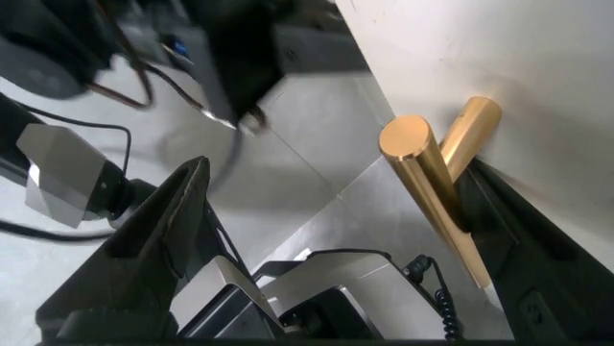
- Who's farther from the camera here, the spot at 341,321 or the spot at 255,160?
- The spot at 255,160 lies farther out.
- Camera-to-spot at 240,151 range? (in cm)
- 67.0 cm, roughly.
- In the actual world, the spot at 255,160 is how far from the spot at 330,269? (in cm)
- I'd say 28.3 cm.
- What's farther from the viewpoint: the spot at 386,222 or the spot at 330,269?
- The spot at 386,222 lies farther out.
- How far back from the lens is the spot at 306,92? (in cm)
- Maybe 63.1 cm.
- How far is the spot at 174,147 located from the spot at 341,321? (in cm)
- Around 44.3 cm, point to point.
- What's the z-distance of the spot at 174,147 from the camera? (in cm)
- Approximately 60.9 cm.
